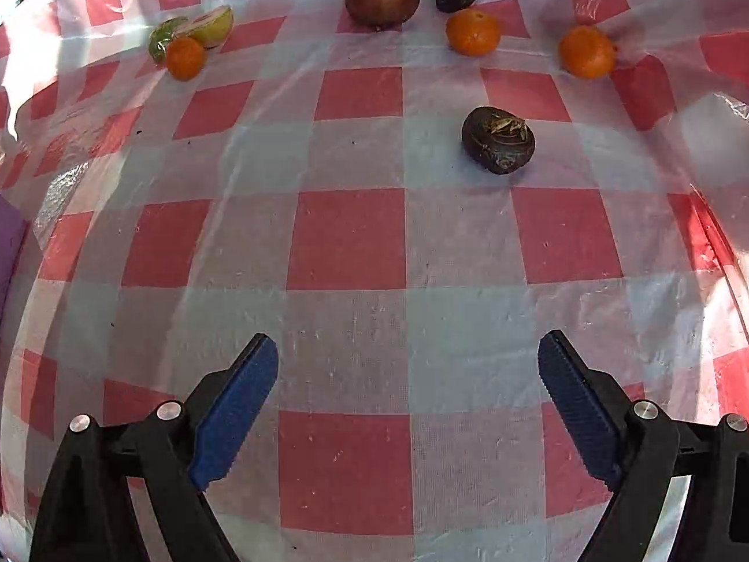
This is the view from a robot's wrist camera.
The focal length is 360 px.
[request] If a vertical line swept across the image from left to right, which would it hit last: the green fruit at (166,35) or the dark wrinkled fruit at (499,140)?
[reply] The dark wrinkled fruit
[request] Which side of centre, right or left, is the only one the green fruit at (166,35) is absent from?
[reply] Right
